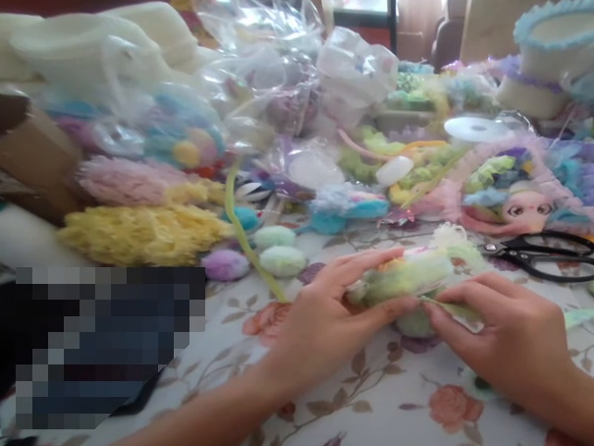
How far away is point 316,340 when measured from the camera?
189mm

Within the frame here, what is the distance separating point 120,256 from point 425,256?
0.866 feet

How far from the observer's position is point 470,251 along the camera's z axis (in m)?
0.249

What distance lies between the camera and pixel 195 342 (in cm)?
27.9

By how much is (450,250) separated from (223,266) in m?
0.208

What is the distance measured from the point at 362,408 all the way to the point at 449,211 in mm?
265

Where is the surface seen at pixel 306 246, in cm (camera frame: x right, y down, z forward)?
(1.0, 3.3, 36.5)

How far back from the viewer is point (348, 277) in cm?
21.7

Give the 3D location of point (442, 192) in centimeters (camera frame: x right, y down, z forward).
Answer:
(15.8, -5.2, 33.5)

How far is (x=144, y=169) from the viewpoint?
0.369 m

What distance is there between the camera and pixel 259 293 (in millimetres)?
314

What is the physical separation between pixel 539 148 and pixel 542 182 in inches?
2.44

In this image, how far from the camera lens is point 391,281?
0.217 m

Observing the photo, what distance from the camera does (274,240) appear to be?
34.9cm

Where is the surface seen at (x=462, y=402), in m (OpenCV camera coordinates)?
(0.108, 0.169, 0.172)

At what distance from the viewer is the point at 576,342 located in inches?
7.04
